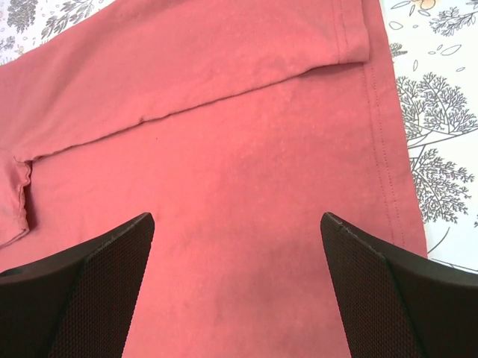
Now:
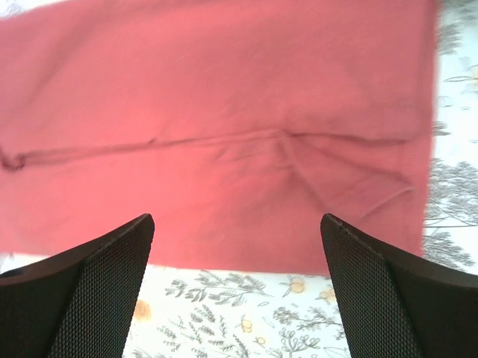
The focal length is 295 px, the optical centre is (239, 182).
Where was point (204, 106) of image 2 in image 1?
[185, 79]
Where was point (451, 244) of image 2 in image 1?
[442, 161]
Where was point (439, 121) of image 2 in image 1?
[395, 42]
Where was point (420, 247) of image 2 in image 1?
[411, 174]
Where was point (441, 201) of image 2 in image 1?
[418, 117]
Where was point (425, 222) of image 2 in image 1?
[409, 143]
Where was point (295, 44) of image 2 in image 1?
[258, 11]
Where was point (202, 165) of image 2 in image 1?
[184, 133]
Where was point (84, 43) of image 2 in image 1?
[90, 52]
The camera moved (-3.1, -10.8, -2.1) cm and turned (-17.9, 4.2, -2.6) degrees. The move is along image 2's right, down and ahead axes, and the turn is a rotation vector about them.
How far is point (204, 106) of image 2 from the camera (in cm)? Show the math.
In image 1: (185, 79)
Lens distortion: small
With the camera's turn undone = (185, 79) rotated by (17.9, -4.2, 2.6) degrees = (158, -48)
Parallax in y = -48 - 106 = -154 px
Pixels from centre = -48 - 182 = -230 px
Depth = (focal length × move down - pixels from centre × move ahead) / parallax = (295 × (-10.8) - (-230) × (-2.1)) / (-154) = (-3186 - 483) / (-154) = -3669 / (-154) = 23.8 cm
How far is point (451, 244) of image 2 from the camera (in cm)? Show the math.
In image 1: (442, 161)
Lens distortion: small
With the camera's turn undone = (442, 161) rotated by (17.9, -4.2, 2.6) degrees = (427, 76)
Parallax in y = 76 - 244 = -168 px
Pixels from centre = 76 - 182 = -106 px
Depth = (focal length × move down - pixels from centre × move ahead) / parallax = (295 × (-10.8) - (-106) × (-2.1)) / (-168) = (-3186 - 222.6) / (-168) = -3408.6 / (-168) = 20.3 cm
